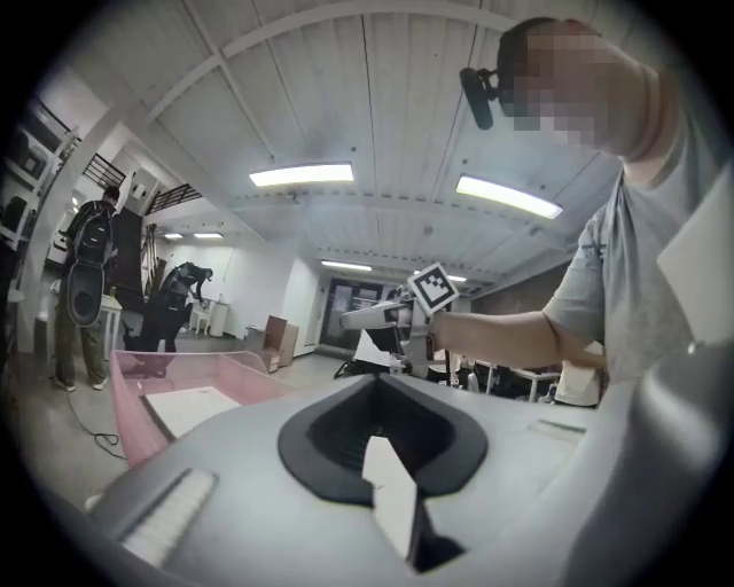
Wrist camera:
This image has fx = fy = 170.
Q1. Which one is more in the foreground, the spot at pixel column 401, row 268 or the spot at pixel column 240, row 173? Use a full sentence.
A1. The spot at pixel column 401, row 268 and the spot at pixel column 240, row 173 differ in depth, and the closer of them is the spot at pixel column 240, row 173.

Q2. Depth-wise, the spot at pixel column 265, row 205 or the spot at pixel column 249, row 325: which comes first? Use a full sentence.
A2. Comparing how far the spot at pixel column 265, row 205 and the spot at pixel column 249, row 325 are from the camera, the nearer is the spot at pixel column 265, row 205.

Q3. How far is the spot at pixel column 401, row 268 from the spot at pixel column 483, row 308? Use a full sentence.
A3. A straight line from the spot at pixel column 401, row 268 to the spot at pixel column 483, row 308 would be 2.7 m long.

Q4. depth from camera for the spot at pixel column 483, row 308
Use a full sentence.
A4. The image puts the spot at pixel column 483, row 308 at a depth of 4.5 m.

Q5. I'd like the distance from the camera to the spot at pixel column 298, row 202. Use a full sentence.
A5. The depth of the spot at pixel column 298, row 202 is 2.0 m.

